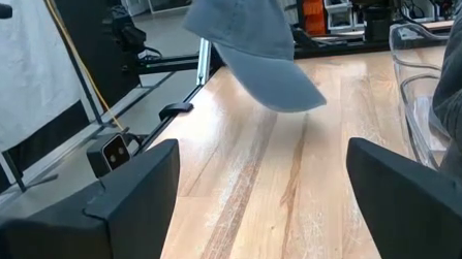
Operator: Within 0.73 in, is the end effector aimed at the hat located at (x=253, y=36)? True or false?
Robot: false
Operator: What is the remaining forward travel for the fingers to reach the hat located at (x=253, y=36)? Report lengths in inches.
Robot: 13.0
